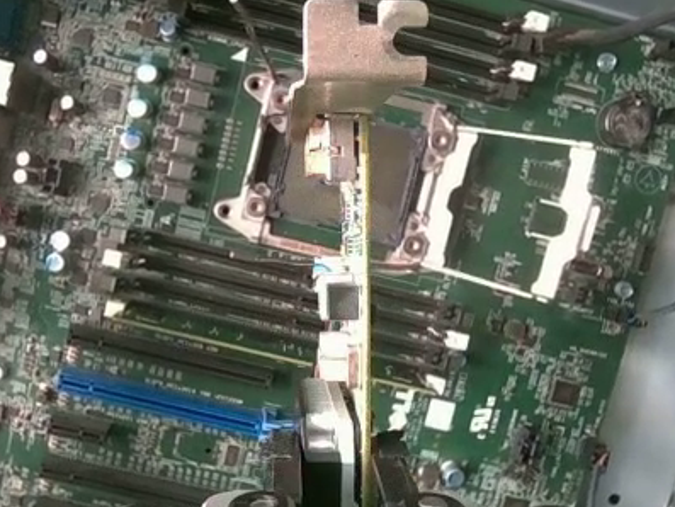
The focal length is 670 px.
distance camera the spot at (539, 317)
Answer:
0.307 m
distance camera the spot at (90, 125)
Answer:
0.281 m
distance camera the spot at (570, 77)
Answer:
0.298 m
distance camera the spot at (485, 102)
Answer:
0.294 m
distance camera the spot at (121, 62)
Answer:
0.279 m
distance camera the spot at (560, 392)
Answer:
0.311 m
